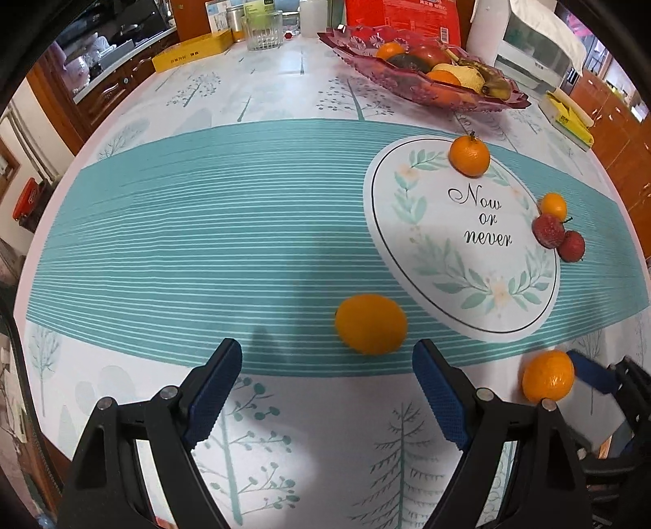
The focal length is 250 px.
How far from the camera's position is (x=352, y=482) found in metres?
0.106

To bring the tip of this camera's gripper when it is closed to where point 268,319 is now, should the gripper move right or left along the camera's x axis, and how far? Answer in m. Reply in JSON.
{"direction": "left", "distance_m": 0.032}

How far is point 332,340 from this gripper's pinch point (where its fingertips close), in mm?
10

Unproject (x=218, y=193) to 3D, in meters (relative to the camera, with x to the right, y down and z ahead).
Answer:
(-0.084, -0.065, 0.179)

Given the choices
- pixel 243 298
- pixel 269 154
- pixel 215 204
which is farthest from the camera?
pixel 269 154

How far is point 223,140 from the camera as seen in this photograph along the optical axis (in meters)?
0.206

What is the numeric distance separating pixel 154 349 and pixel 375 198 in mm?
188

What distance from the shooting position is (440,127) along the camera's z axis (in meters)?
0.222

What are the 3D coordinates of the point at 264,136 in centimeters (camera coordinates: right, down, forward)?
(-5.7, -13.2, 20.7)

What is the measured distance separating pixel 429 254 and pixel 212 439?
0.183 m

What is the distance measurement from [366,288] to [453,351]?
69 mm

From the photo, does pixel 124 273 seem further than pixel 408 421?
Yes

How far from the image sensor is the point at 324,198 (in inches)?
6.94

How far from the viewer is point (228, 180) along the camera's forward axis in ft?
0.604

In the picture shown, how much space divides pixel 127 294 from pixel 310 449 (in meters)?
0.166

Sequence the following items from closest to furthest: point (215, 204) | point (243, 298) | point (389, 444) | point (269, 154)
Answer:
point (389, 444) < point (243, 298) < point (215, 204) < point (269, 154)

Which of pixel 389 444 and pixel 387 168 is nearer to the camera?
pixel 389 444

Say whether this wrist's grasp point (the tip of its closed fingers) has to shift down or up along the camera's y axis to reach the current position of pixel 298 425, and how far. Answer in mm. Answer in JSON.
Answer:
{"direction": "down", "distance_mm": 48}

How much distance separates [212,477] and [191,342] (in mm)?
89

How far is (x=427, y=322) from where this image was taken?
143mm

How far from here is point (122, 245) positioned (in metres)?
0.162

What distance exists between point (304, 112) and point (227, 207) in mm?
140

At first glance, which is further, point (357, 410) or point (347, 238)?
point (347, 238)

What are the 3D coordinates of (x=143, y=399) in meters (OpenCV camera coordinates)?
(-0.120, 0.082, 0.119)

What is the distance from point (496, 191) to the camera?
0.189m

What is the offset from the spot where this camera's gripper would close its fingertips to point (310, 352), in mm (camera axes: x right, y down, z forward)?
(-7, 8, 6)

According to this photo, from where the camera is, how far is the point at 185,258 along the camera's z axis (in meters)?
0.158
